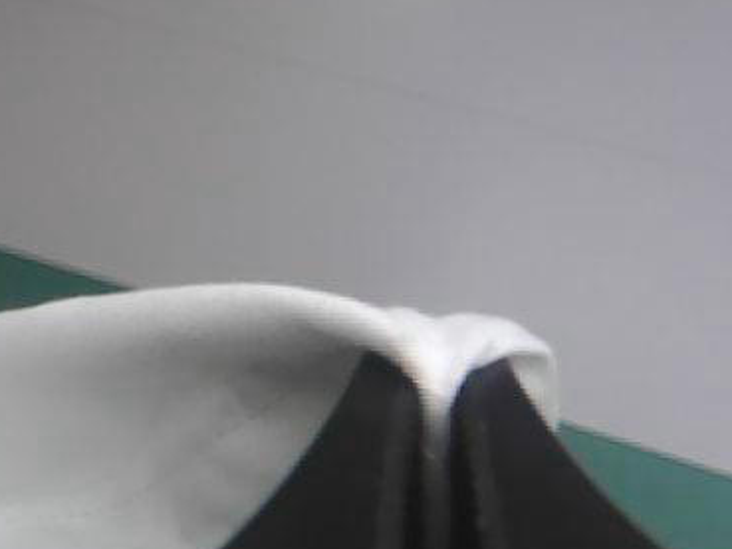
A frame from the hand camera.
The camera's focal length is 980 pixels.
Measured in 3D, the distance from the spot at column 429, row 524 to the spot at column 334, row 500 is 3.5 cm.
The range from the camera to the spot at column 298, row 528 is 8.2 cm.
The range from the camera to the spot at column 411, row 423 is 10.2 cm.
The distance from the camera to the spot at column 429, row 524 comes out to 11.8 cm.
The distance between the lens and the spot at column 689, row 516 is 76.9 cm.
